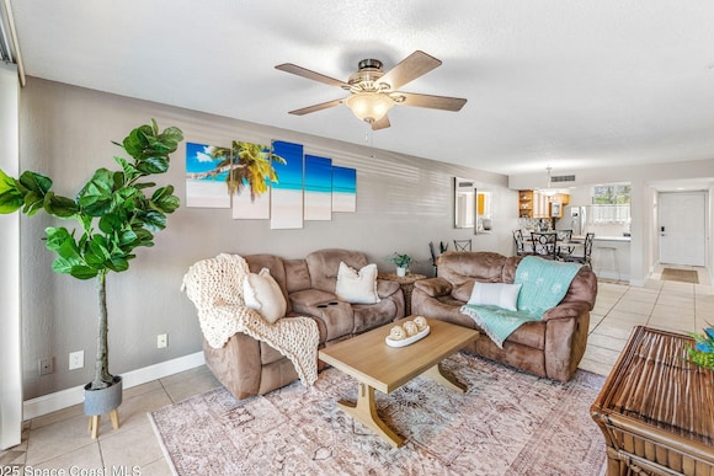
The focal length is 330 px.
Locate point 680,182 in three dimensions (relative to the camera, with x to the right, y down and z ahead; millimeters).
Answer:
(6503, -1117, 6421)

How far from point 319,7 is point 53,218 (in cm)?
245

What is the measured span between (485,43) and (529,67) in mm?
502

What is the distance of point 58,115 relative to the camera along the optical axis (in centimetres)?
251

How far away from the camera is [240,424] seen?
2253 mm

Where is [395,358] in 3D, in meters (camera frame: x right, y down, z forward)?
(0.26, 0.79, 2.17)

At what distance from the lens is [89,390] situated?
214cm

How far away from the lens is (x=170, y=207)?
238 cm

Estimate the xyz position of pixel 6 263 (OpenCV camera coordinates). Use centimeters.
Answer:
(-213, 16, 210)

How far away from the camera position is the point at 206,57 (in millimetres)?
2118

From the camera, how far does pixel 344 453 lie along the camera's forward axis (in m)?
1.96

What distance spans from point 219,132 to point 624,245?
7926mm

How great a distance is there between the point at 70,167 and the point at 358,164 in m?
2.94

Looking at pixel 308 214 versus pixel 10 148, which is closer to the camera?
pixel 10 148

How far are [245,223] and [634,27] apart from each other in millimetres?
3299

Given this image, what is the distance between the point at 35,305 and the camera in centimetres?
245

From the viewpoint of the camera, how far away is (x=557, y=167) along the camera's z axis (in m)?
6.30

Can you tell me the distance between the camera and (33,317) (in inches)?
96.3

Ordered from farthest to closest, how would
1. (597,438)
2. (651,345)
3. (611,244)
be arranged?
(611,244)
(597,438)
(651,345)

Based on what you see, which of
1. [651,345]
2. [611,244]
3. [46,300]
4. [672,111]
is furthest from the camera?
[611,244]

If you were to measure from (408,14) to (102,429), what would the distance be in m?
3.12

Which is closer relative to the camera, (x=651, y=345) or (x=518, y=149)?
(x=651, y=345)

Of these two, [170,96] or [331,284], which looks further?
[331,284]
